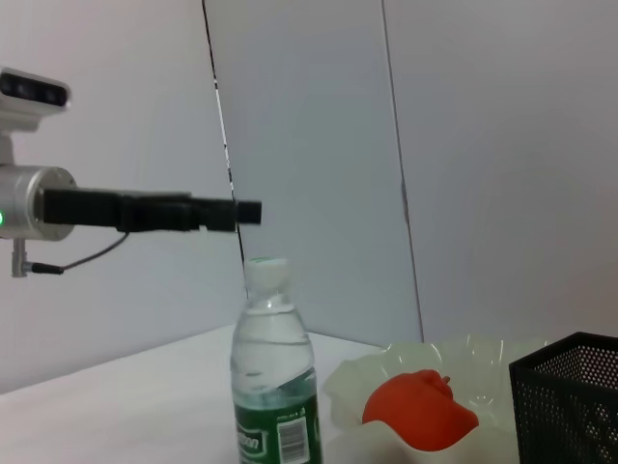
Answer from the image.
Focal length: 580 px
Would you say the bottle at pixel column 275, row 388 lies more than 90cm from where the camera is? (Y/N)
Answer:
N
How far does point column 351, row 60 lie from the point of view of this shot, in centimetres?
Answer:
69.9cm
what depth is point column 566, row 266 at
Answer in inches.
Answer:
21.0in
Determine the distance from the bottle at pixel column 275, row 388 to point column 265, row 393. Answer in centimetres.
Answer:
0.8cm
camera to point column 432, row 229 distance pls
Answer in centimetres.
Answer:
64.9cm
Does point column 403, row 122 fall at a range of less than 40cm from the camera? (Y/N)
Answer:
N
